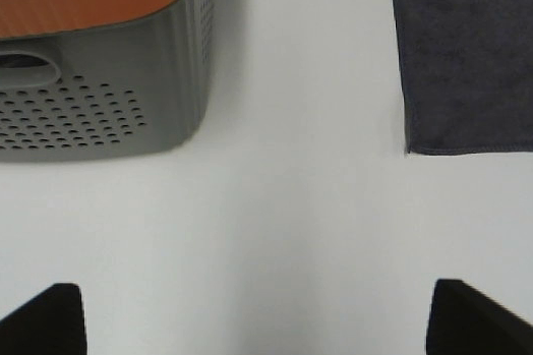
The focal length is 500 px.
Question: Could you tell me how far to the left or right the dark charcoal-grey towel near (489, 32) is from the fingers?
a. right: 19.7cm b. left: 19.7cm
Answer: a

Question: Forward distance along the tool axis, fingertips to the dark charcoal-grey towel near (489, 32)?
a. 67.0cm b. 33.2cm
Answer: b

